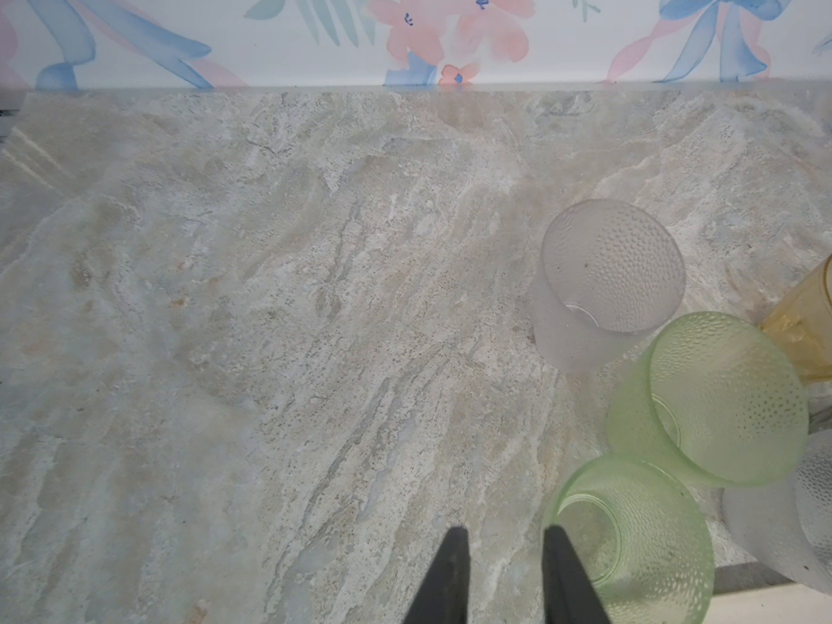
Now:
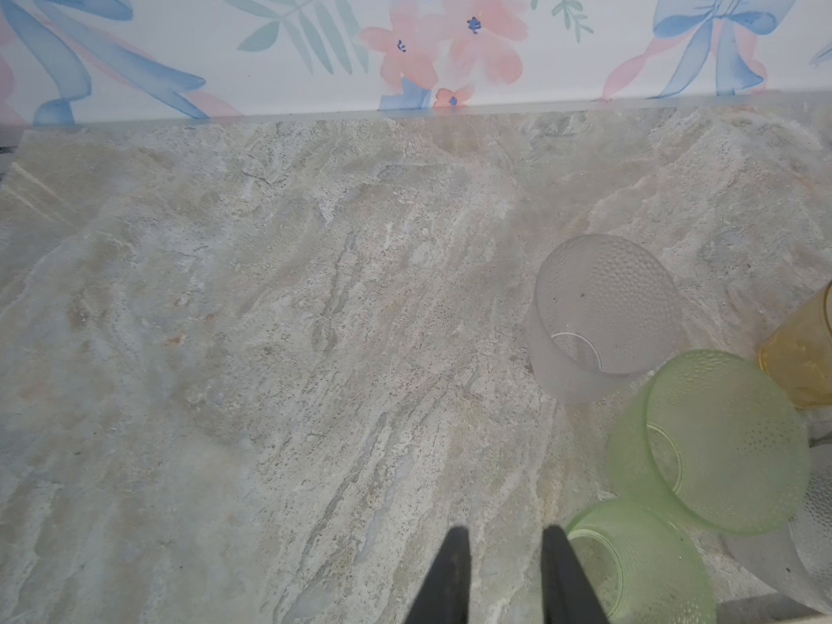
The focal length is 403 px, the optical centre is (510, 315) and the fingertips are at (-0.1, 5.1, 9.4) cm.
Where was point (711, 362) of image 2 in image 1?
[713, 325]
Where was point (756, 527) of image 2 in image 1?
[760, 480]
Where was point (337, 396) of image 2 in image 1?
[341, 360]
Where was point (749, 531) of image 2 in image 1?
[753, 483]
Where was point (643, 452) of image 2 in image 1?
[646, 409]
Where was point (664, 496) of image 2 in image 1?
[665, 450]
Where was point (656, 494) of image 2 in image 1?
[658, 449]
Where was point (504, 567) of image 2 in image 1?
[504, 529]
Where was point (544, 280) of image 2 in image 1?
[549, 246]
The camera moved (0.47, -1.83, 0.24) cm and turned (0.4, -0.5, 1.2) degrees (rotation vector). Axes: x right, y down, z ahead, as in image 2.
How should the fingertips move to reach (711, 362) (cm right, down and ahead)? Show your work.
In image 1: (713, 325)
Lens distortion: small
With the camera's turn undone = (713, 325) rotated by (-0.4, 0.5, -1.2) degrees = (718, 324)
Shift in y = 324 - 362 = -38 px
Pixels from centre = 324 - 315 = 9 px
Depth = (focal length · move down - pixels from centre · move ahead) / shift = (403 · (-1.83) - 9 · 0.24) / (-38) = (-737.49 - 2.16) / (-38) = -739.65 / (-38) = 19.5 cm
Right of the camera ≈ 9.8 cm
Down from the camera ≈ 2.1 cm
Offset = (right, down, depth) - fingertips = (9.8, 2.1, 19.5) - (-0.1, 5.1, 9.4) = (9.9, -3.0, 10.1) cm
Is that point where the fingertips would close? no
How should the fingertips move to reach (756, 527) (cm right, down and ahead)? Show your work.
In image 1: (760, 480)
Lens distortion: small
With the camera's turn undone = (760, 480) rotated by (-0.4, 0.5, -1.2) degrees = (769, 479)
Shift in y = 479 - 527 = -48 px
Pixels from centre = 479 - 315 = 164 px
Depth = (focal length · move down - pixels from centre · move ahead) / shift = (403 · (-1.83) - 164 · 0.24) / (-48) = (-737.49 - 39.36) / (-48) = -776.85 / (-48) = 16.2 cm
Right of the camera ≈ 9.9 cm
Down from the camera ≈ 8.0 cm
Offset = (right, down, depth) - fingertips = (9.9, 8.0, 16.2) - (-0.1, 5.1, 9.4) = (10.0, 2.9, 6.8) cm
Is that point where the fingertips would close? no
